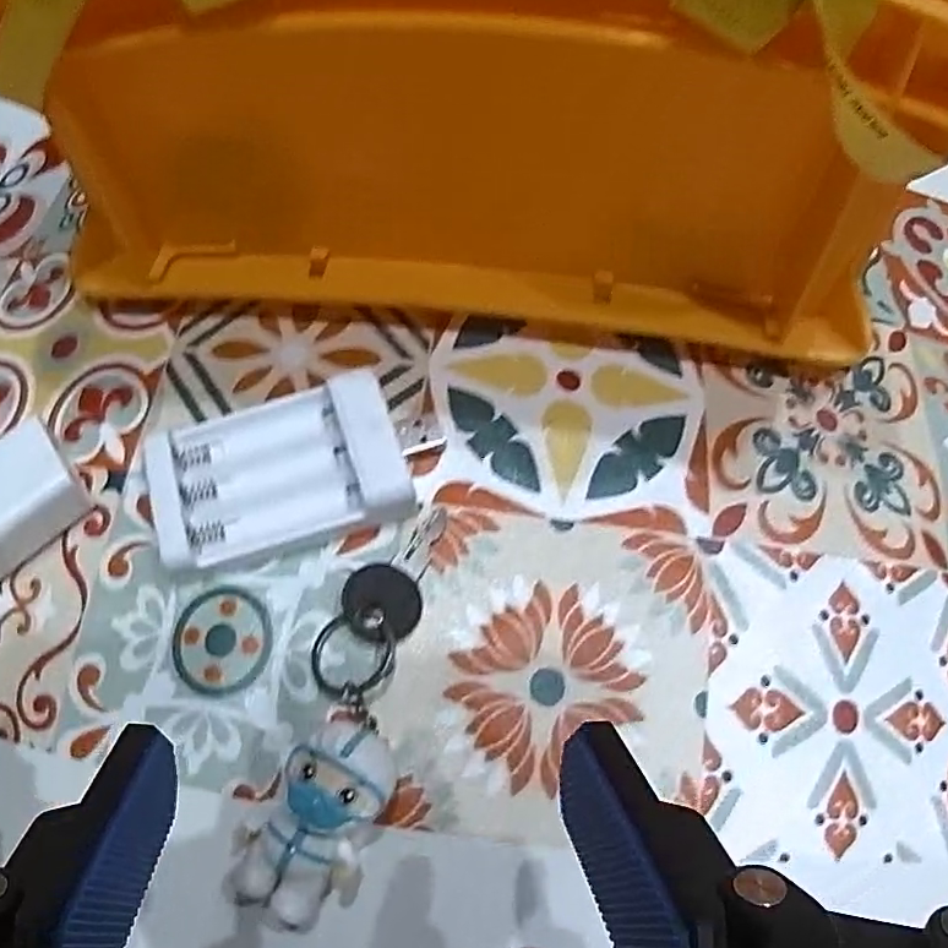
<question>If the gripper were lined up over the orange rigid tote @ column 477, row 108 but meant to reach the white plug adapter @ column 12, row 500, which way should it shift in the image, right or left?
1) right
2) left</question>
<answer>2)</answer>
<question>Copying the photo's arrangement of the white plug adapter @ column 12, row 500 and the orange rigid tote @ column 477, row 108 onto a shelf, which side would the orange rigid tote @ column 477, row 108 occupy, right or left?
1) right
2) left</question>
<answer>1)</answer>
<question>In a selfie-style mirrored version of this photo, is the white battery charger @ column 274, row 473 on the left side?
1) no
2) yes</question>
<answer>1)</answer>
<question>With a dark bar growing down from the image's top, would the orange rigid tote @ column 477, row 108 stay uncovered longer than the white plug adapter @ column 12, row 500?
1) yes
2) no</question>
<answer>2)</answer>
